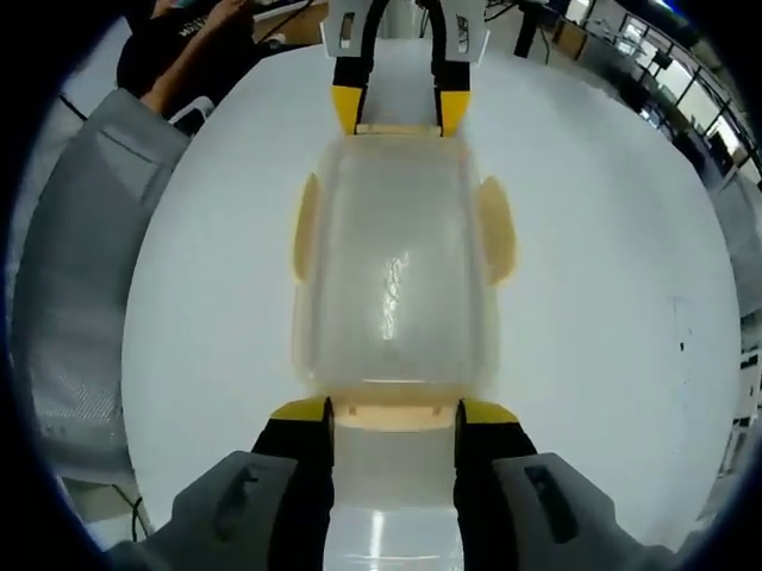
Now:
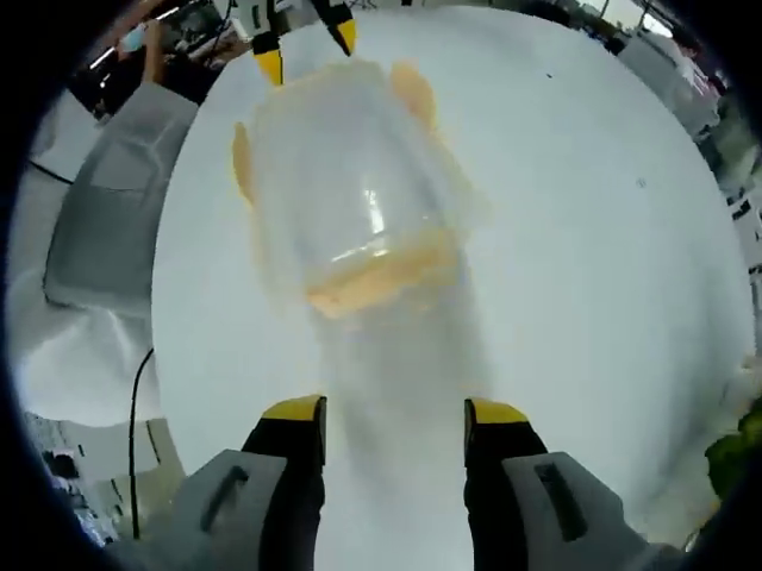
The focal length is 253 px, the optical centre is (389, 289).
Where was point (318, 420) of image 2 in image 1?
on the gripper
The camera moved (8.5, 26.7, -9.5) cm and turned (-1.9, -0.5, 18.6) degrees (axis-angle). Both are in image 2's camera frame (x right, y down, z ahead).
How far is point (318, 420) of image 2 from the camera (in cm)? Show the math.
Match in image 1: it moves with the camera, so can't triangulate
Depth ≈ 8.1 cm
